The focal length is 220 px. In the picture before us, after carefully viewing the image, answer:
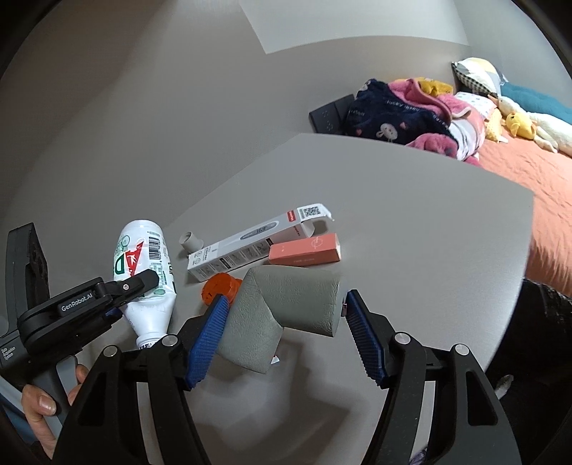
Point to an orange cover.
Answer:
(529, 168)

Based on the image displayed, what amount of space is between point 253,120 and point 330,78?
0.845 ft

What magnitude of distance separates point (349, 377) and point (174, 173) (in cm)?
43.0

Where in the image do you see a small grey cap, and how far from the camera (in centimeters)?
(191, 241), 28.4 centimeters

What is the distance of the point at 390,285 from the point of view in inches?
6.26

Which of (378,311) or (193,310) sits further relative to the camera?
(193,310)

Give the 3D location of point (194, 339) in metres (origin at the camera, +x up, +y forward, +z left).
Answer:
(-0.039, 0.075, 0.036)

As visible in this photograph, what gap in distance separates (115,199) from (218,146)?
0.778ft

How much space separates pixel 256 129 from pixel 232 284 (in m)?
0.37

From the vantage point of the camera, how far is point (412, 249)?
171 mm

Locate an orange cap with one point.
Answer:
(220, 286)

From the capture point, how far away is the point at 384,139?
0.42 meters

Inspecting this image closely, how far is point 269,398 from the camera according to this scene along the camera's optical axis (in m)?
0.13

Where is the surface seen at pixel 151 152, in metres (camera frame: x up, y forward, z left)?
(0.167, 0.331, 0.255)

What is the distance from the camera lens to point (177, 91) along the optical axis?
0.991 feet

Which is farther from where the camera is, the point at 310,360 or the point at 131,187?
the point at 131,187

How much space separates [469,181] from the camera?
7.41 inches

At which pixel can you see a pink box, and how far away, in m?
(304, 254), 0.195 m

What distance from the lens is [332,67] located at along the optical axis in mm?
440

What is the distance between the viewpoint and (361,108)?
0.46m

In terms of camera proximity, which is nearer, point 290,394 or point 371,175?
point 290,394

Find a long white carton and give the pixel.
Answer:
(257,243)

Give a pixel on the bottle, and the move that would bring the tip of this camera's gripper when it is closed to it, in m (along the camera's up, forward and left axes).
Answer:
(145, 265), offset (0.015, 0.039, 0.129)
